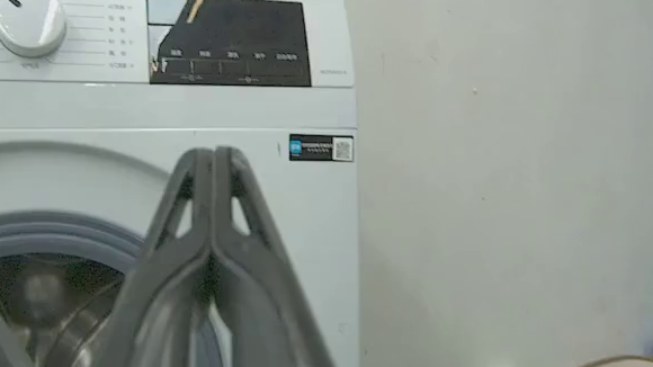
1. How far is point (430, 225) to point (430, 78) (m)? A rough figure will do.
Around 0.3 m.
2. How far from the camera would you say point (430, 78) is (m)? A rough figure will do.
1.2 m.
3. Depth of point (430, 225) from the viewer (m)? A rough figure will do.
Close to 1.2 m.
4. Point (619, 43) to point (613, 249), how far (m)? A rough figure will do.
I'd say 0.5 m.
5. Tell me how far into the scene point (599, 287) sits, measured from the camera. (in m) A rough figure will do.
Estimated at 1.4 m.
